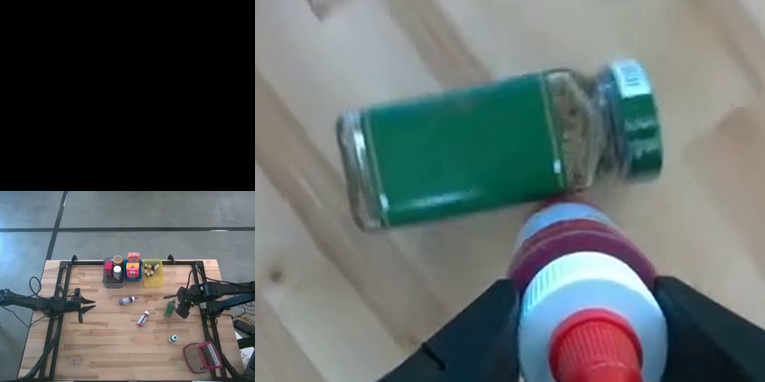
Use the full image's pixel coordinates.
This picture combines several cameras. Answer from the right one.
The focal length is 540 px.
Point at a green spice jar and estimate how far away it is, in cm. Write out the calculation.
Position in the image: (485, 145)
Endpoints: (344, 176), (656, 111)
Span in pixels = √((656 − 344)² + (176 − 111)²) = 319 px
Actual span ≈ 10.5 cm
Distance from the camera = focal length × actual span ÷ span in pixels = 540 × 10.5 ÷ 319 = 17.8 cm
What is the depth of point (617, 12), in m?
0.216
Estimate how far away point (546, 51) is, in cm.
21.7
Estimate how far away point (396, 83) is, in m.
0.217
